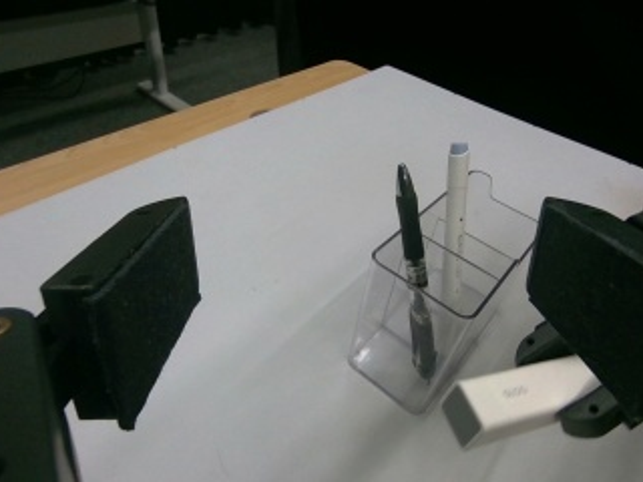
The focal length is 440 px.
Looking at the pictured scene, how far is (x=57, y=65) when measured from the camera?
2037mm

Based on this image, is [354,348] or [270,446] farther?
[354,348]

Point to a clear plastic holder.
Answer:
[431,310]

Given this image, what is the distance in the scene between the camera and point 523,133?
573 millimetres

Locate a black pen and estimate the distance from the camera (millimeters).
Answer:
(412, 258), 248 millimeters

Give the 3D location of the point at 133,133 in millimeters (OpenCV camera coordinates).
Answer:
(-225, -129, 528)

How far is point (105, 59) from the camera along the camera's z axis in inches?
86.27

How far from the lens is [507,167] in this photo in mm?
505

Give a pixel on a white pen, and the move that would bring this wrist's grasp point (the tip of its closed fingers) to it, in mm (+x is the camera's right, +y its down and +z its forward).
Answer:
[455, 215], offset (78, -12, 170)

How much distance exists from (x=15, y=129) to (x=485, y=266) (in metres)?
1.996

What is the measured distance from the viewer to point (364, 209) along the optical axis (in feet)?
1.397

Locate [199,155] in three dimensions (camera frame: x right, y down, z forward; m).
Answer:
(-0.130, -0.092, 0.471)

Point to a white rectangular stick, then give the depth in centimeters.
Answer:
[515,396], 15.9 centimeters

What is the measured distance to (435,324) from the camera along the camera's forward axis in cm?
22.0

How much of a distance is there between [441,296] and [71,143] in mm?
1788

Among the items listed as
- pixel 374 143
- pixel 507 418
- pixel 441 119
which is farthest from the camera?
pixel 441 119

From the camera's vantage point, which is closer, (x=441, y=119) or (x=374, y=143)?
(x=374, y=143)

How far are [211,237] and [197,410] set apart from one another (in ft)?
0.512

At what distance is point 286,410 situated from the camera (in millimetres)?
272

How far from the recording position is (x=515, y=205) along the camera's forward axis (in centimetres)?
45.1

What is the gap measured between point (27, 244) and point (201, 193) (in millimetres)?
148
